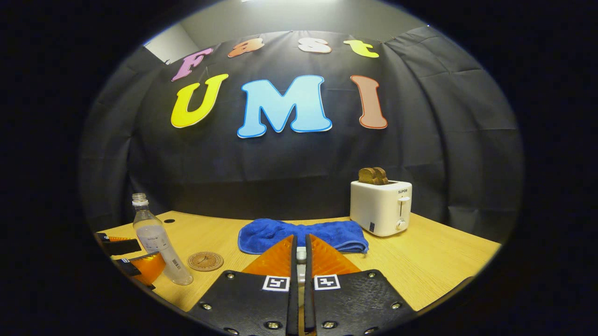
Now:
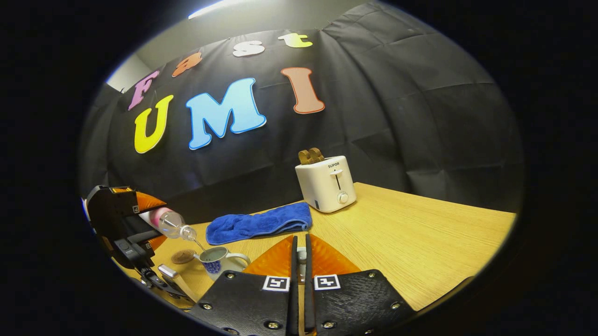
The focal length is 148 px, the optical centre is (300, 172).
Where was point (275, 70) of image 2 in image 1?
[344, 75]
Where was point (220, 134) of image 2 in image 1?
[278, 128]
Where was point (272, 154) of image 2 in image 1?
[329, 162]
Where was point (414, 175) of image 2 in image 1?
[453, 210]
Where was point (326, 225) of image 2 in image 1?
[381, 249]
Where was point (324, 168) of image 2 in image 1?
[394, 193]
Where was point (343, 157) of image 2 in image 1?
[409, 185]
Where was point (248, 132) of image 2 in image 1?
[309, 133]
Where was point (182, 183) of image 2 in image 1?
[218, 172]
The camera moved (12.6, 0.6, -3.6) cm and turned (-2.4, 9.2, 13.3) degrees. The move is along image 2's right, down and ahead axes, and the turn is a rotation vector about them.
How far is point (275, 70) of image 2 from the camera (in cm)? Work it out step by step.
In image 1: (344, 75)
Lens distortion: too large to triangulate
Depth ≈ 60.2 cm
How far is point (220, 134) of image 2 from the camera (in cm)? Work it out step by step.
In image 1: (278, 128)
Lens distortion: too large to triangulate
Depth ≈ 55.1 cm
